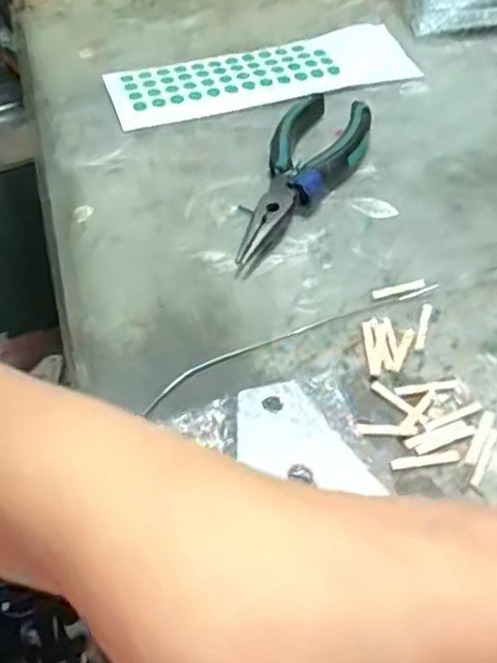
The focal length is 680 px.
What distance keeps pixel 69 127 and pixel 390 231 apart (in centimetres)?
21.7

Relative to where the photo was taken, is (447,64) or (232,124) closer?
(232,124)

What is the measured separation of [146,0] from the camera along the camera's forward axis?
0.546 m

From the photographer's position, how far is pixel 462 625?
0.326 feet

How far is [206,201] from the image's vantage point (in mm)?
405

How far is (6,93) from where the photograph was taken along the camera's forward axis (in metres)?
1.597

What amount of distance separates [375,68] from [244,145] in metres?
0.133

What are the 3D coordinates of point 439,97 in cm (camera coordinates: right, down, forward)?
(13.6, -16.7, 48.1)

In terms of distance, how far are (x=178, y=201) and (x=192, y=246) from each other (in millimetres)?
39

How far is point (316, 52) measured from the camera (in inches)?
19.59

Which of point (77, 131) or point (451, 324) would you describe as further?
point (77, 131)

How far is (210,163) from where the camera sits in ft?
1.408

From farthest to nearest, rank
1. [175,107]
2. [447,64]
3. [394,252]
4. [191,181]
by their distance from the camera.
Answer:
[447,64] → [175,107] → [191,181] → [394,252]

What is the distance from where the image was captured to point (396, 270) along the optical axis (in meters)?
0.372

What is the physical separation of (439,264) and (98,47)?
305 millimetres

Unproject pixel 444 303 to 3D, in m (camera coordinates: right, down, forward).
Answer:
(0.104, -0.015, 0.357)

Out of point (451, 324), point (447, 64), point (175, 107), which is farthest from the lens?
point (447, 64)

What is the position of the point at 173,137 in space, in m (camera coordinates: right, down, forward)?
(-0.049, -0.127, 0.448)

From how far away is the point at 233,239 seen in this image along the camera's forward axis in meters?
0.384

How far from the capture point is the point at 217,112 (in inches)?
18.21

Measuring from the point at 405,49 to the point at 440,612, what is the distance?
19.48 inches

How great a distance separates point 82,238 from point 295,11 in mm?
294

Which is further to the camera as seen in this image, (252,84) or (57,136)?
(252,84)
